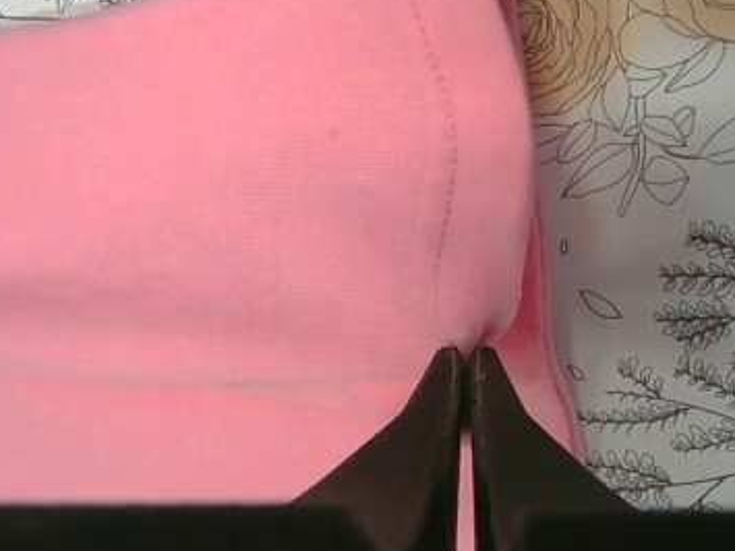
The point at <493, 94> vs the point at <268, 481>, which is nearer the lens?
point at <493, 94>
How far does the camera sit from the point at <690, 380> (centimeters)?
16.8
How far is the point at <369, 146> away from the point at <690, 380> (centimeters)?
8.4
